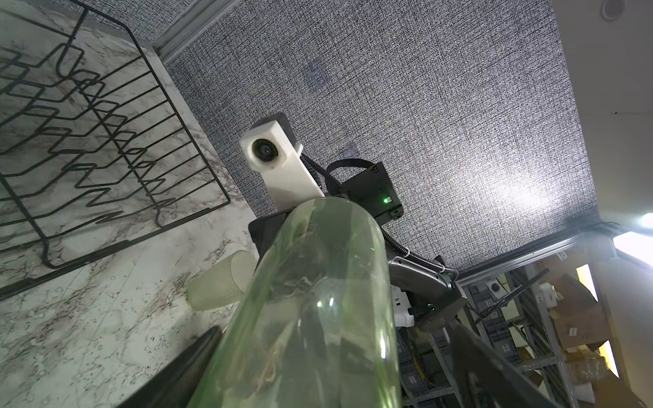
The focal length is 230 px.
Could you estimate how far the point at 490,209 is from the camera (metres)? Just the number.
0.708
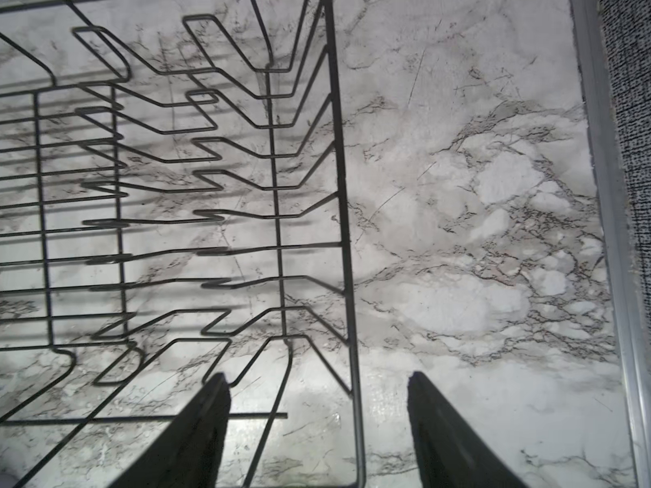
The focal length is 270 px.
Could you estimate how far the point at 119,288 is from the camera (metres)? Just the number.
0.270
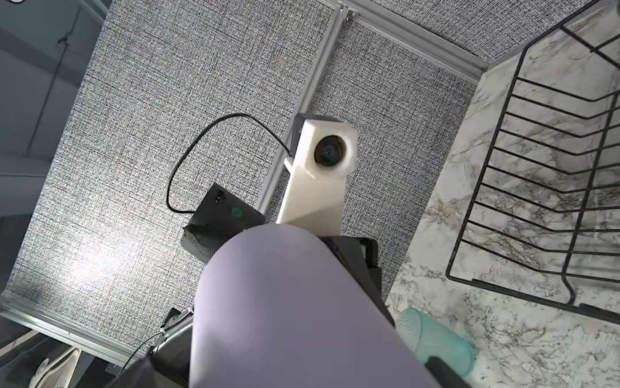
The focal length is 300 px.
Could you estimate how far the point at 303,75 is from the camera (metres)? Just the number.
0.812
